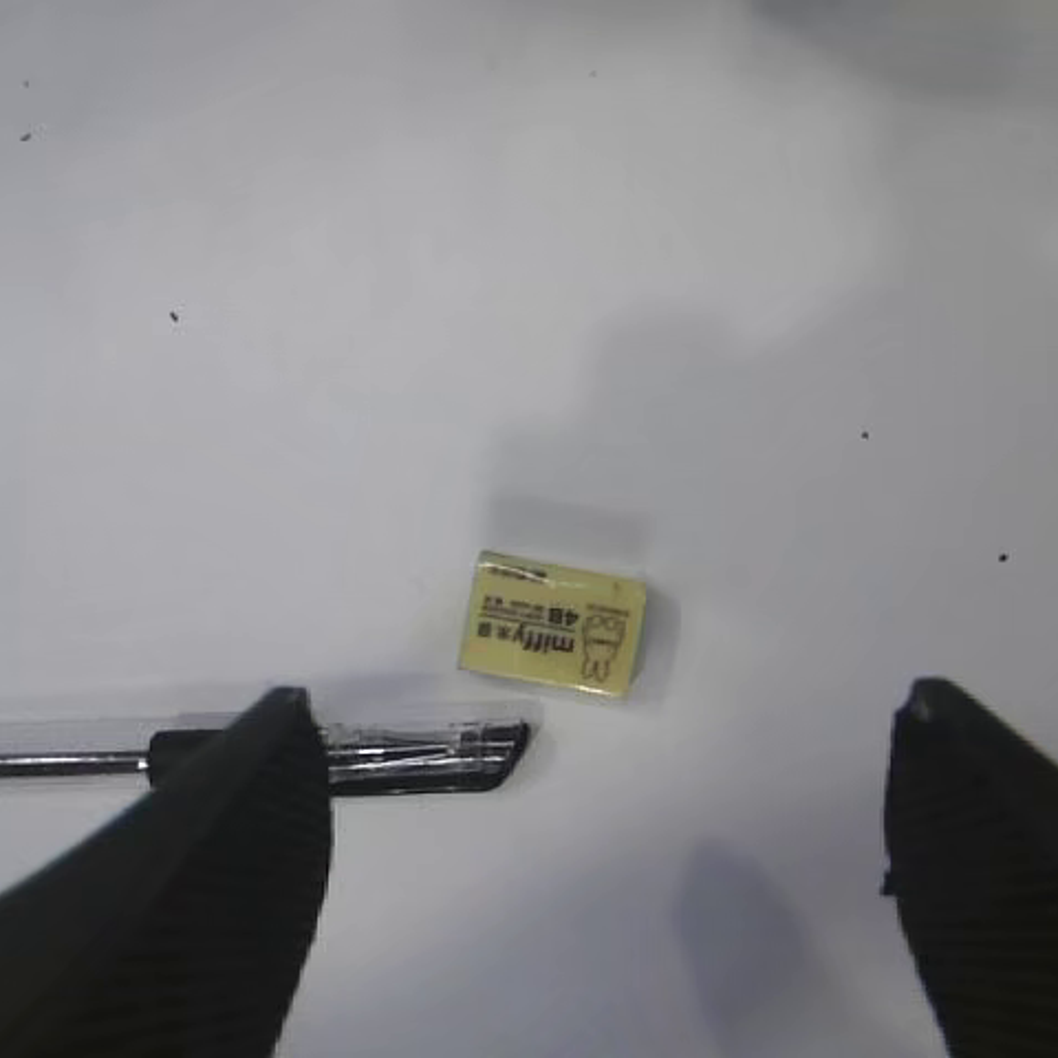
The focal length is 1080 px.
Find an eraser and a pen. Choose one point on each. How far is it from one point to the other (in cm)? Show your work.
Eraser: at (552, 627), depth ≈ 19.9 cm
Pen: at (419, 761), depth ≈ 20.1 cm
Offset across the image ≈ 3.5 cm
Depth offset = 20.1 − 19.9 = 0.2 cm
Total distance = √(offset across the image² + depth offset²) = √(3.5² + 0.2²) = 3.5 cm
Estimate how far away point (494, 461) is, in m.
0.212
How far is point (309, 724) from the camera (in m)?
0.108
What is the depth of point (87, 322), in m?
0.212
